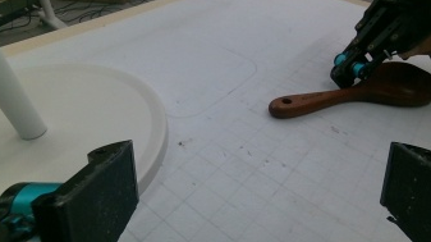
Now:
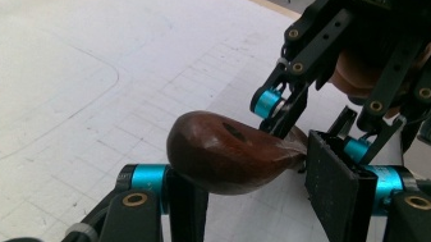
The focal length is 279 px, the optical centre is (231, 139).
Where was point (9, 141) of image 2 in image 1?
[195, 106]
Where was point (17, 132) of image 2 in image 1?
[198, 101]
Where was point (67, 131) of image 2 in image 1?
[228, 102]
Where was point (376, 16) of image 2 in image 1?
moved
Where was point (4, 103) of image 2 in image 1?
[187, 83]
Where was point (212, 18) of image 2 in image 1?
[324, 21]
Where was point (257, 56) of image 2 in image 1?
hidden
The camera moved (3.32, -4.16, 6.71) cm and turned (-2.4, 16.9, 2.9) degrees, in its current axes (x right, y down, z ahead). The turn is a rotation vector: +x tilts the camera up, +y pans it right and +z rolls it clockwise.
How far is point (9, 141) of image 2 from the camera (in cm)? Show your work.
Same point in image 1: (195, 106)
Lens distortion: small
Corrected for the turn = (195, 106) rotated by (2.4, -16.9, -2.9) degrees = (103, 95)
Disparity in x = 103 - 9 = 94 px
Pixels from centre = 103 - 231 = -128 px
Depth = (focal length * move right - pixels from centre * move ahead) / disparity = (279 * 3.32 - (-128) * 6.71) / 94 = (926.28 - (-858.88)) / 94 = 1785.16 / 94 = 19.0 cm
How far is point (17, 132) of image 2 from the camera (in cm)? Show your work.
Same point in image 1: (198, 101)
Lens distortion: small
Corrected for the turn = (198, 101) rotated by (2.4, -16.9, -2.9) degrees = (106, 89)
Disparity in x = 106 - 17 = 89 px
Pixels from centre = 106 - 231 = -125 px
Depth = (focal length * move right - pixels from centre * move ahead) / disparity = (279 * 3.32 - (-125) * 6.71) / 89 = (926.28 - (-838.75)) / 89 = 1765.03 / 89 = 19.8 cm
